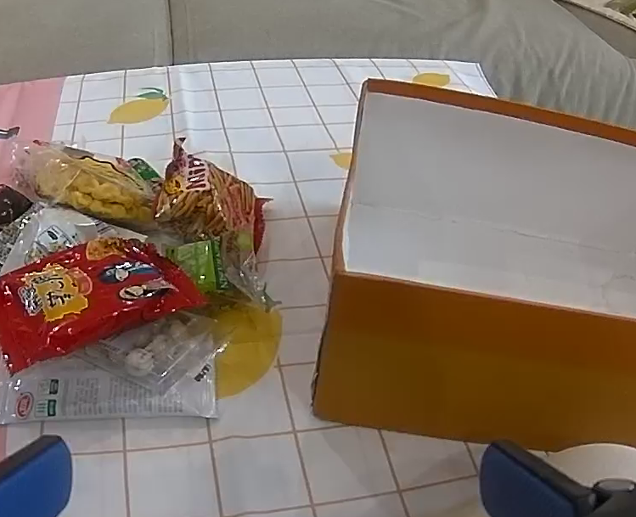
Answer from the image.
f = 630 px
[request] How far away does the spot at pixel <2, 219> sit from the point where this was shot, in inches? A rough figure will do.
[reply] 18in
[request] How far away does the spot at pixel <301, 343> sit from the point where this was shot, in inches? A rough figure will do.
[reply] 16in
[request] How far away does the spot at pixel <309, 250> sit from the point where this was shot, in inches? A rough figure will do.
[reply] 19in
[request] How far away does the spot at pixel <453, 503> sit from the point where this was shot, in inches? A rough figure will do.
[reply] 13in
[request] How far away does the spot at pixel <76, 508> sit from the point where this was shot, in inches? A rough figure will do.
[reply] 12in
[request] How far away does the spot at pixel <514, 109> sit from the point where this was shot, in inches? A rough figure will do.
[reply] 18in
